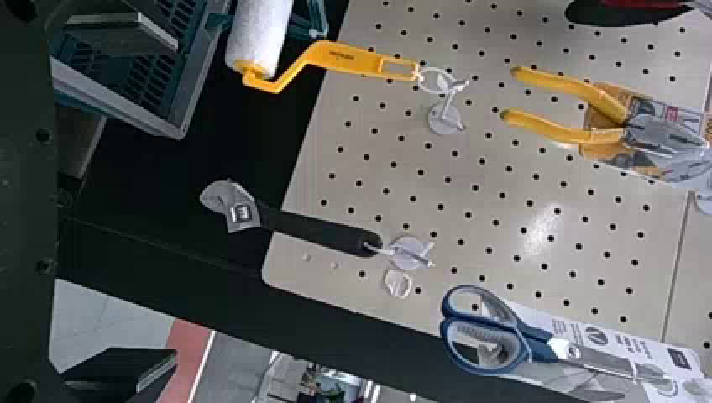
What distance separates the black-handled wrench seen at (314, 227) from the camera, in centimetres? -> 28.4 centimetres.
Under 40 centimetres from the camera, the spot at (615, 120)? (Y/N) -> Y.
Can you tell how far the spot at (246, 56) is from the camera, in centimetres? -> 28.9 centimetres.
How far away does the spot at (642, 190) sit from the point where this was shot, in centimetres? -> 37.0 centimetres.
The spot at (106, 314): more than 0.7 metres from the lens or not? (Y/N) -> Y.
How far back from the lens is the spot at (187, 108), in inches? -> 14.3 inches.
